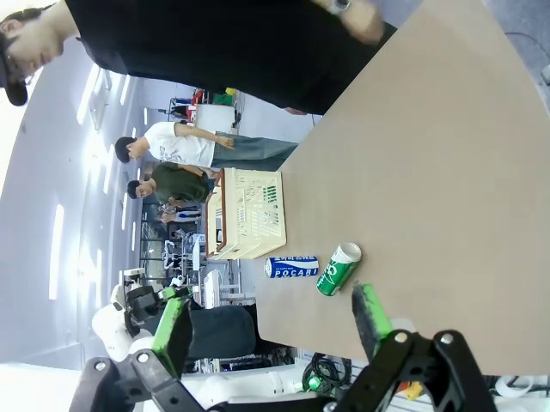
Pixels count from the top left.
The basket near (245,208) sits 95.8 centimeters from the camera.
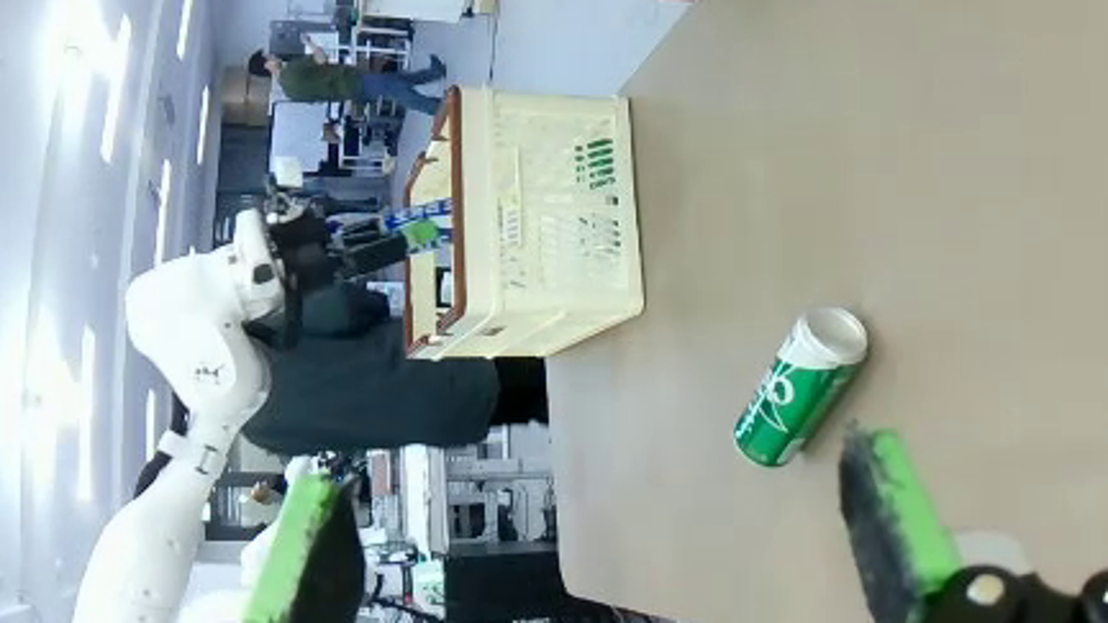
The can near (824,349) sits 58.5 centimeters from the camera.
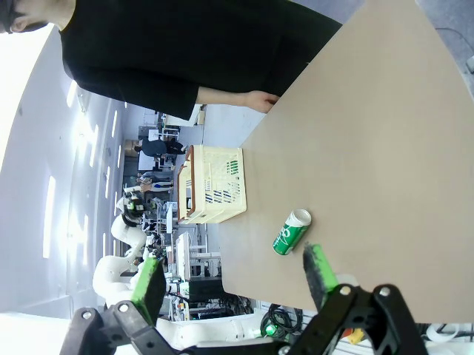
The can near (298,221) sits 58.6 centimeters from the camera.
